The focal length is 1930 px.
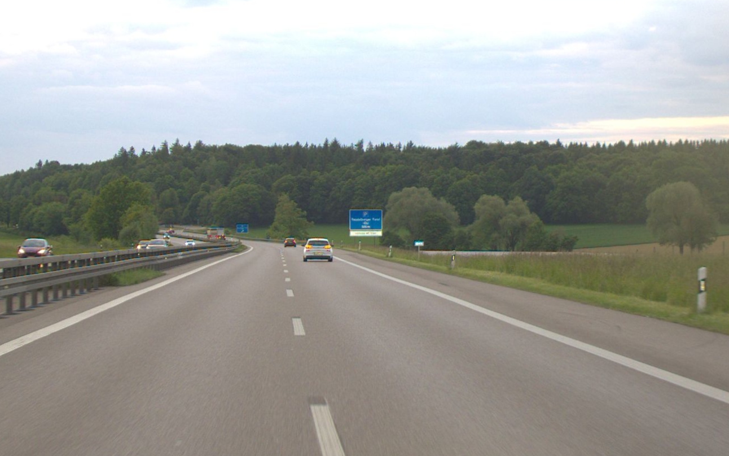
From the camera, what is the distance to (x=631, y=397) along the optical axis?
59.4ft

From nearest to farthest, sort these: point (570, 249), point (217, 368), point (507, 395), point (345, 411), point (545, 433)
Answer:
point (545, 433) → point (345, 411) → point (507, 395) → point (217, 368) → point (570, 249)

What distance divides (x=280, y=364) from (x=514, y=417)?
6340 millimetres

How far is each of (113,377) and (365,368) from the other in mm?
3062

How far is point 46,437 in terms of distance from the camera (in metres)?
14.0

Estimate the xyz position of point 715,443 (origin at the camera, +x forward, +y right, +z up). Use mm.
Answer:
(14221, 2576, -1569)

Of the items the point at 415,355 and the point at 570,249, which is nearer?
the point at 415,355

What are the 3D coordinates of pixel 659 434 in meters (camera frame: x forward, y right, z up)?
(14.84, 2.26, -1.57)

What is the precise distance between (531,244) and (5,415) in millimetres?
64397

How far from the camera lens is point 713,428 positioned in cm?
1541

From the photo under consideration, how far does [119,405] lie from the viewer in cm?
1650

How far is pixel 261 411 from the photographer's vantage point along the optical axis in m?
16.1

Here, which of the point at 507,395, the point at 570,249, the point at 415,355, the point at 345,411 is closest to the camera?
the point at 345,411

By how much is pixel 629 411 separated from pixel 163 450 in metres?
5.00

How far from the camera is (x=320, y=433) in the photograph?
14.5 meters

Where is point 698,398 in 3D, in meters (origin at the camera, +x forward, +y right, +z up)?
(18.17, 3.13, -1.59)

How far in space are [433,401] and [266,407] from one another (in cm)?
161

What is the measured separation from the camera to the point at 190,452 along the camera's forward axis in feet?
43.2

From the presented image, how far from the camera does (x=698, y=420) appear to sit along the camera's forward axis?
16092 mm

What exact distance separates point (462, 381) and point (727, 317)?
1539 centimetres

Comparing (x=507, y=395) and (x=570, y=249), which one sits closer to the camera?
(x=507, y=395)

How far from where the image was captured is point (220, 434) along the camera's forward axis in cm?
1437
